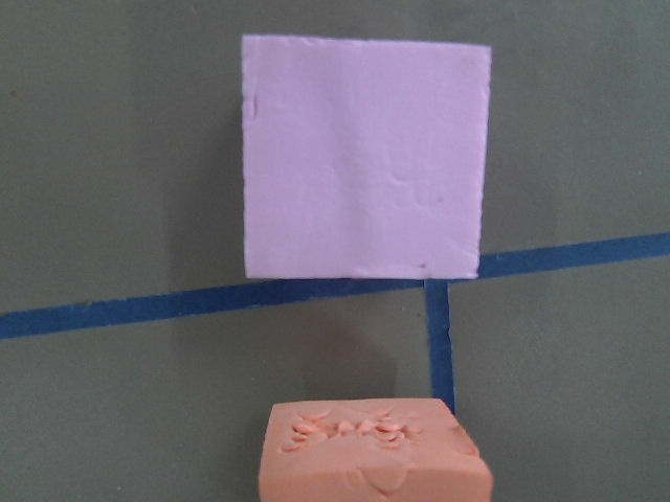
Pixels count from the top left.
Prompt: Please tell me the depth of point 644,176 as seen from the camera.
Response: Around 19.5 centimeters.

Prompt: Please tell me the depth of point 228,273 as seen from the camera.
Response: Around 18.3 centimeters.

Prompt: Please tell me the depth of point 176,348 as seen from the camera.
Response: Around 18.5 centimeters.

